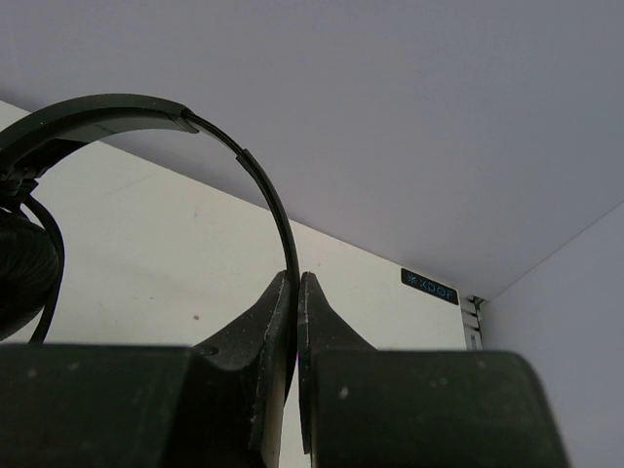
1. whats closer to the camera the spot at (171, 166) or the spot at (350, 111)
The spot at (350, 111).
2. Please give distance of the small dark label at (430, 288) from the thin headband at (263, 185).
56.1 centimetres.
3. I'm trying to tell which is farther from the camera, the thin headband at (263, 185) or the spot at (515, 111).
The spot at (515, 111).
4. Depth reading at the small dark label at (430, 288)?
63.7 centimetres.
